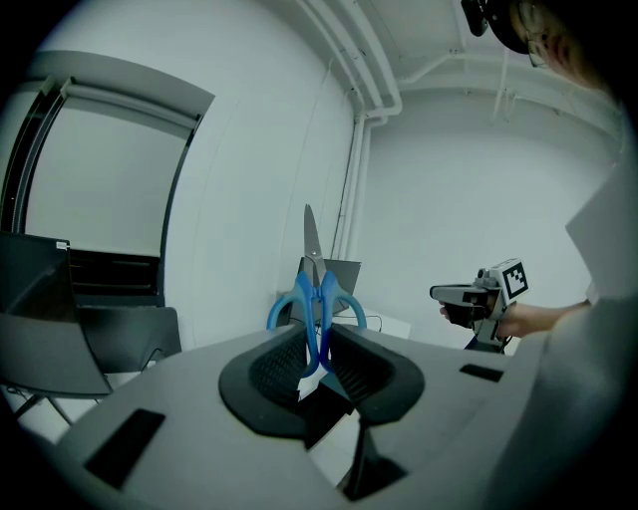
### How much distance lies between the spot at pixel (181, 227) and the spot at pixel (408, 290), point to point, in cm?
Estimated: 163.6 centimeters.

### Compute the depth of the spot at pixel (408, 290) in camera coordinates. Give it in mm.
The depth is 1277 millimeters.

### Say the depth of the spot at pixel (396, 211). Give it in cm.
It's 137.9 centimeters away.

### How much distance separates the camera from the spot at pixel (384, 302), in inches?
The depth is 54.7 inches.

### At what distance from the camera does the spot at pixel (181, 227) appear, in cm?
Depth: 40.5 centimeters.

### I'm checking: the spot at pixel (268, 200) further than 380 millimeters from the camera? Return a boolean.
True

